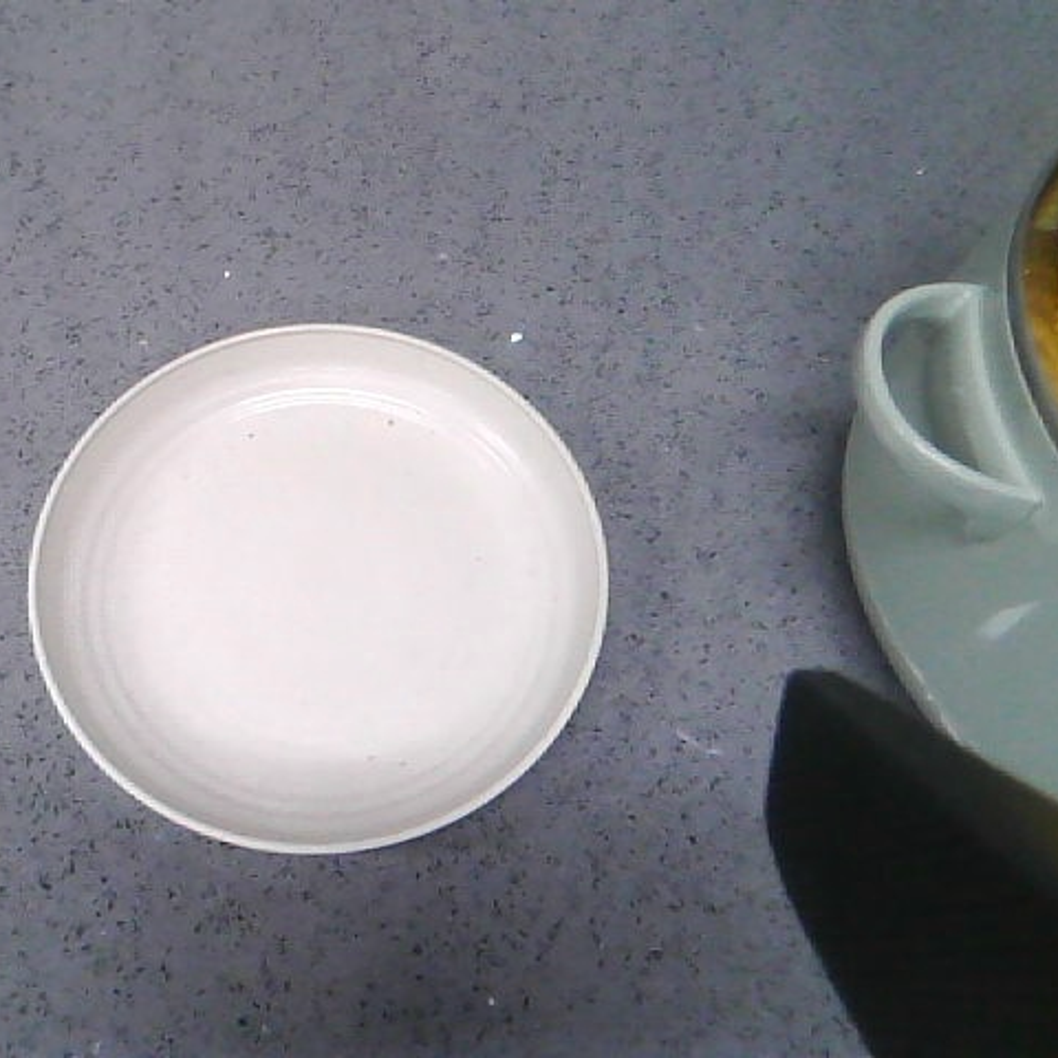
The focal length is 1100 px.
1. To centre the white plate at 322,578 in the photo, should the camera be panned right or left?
left
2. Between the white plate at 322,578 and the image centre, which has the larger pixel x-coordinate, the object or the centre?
the centre
